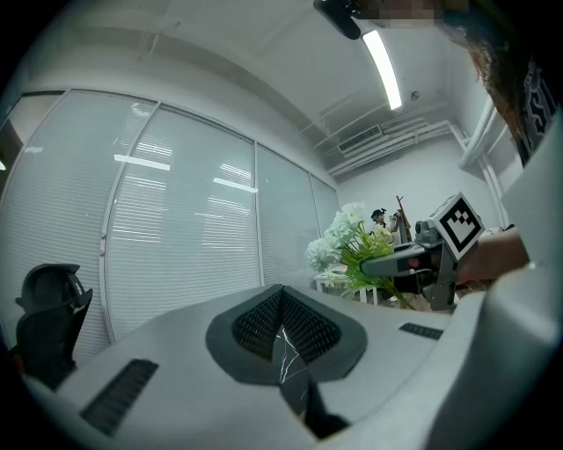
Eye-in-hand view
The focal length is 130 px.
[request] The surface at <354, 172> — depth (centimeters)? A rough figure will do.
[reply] 295 centimeters
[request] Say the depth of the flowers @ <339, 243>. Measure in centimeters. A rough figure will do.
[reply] 20 centimeters
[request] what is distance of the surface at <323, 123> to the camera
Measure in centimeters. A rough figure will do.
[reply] 236 centimeters
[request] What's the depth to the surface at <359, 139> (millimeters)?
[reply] 2211 millimeters
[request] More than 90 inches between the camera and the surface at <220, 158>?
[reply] no
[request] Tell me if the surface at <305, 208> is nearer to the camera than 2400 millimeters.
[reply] yes
